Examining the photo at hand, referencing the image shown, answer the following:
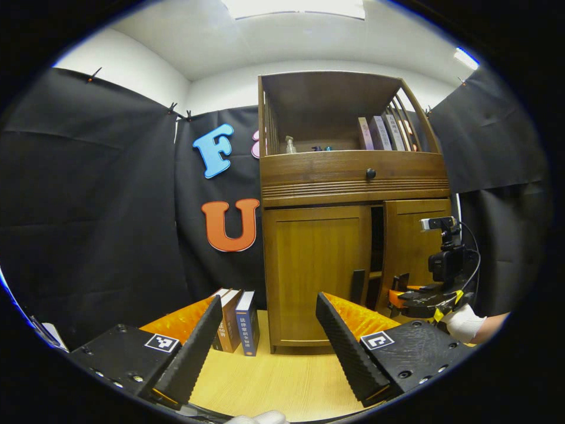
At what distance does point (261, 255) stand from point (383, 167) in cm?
70.2

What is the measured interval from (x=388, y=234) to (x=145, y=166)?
104.9 centimetres

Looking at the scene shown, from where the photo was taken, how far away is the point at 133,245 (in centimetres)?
64.1

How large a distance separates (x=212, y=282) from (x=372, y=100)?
128.1cm

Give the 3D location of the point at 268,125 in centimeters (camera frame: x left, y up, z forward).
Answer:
(4.3, 31.1, 54.0)

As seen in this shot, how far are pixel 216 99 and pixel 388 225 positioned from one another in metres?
1.691

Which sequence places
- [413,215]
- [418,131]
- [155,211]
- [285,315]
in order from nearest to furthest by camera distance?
1. [413,215]
2. [285,315]
3. [155,211]
4. [418,131]

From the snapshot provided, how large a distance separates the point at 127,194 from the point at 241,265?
68.9cm

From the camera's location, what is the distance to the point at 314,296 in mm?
442

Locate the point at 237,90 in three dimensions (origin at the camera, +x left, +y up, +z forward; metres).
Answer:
(0.372, 1.198, 1.285)

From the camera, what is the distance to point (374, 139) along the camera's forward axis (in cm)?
64.0

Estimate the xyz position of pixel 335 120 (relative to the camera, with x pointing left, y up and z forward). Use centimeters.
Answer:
(-26.1, 50.3, 79.0)

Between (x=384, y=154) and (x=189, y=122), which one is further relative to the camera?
(x=189, y=122)

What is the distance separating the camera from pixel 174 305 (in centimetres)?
77.8

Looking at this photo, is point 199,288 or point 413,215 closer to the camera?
point 413,215

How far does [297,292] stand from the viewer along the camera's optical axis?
1.468 ft

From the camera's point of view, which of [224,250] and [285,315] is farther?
[224,250]

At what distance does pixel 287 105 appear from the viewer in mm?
696

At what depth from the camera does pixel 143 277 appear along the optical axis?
653mm

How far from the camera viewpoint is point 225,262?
0.908 m

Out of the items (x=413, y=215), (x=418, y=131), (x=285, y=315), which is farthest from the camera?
(x=418, y=131)

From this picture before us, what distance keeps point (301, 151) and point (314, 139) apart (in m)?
0.093

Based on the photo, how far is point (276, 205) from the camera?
0.447 metres
